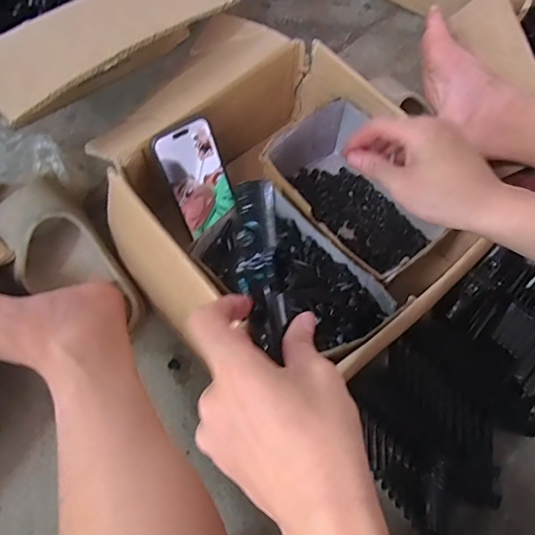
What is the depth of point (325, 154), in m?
0.523
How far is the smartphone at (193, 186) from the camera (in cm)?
55.1
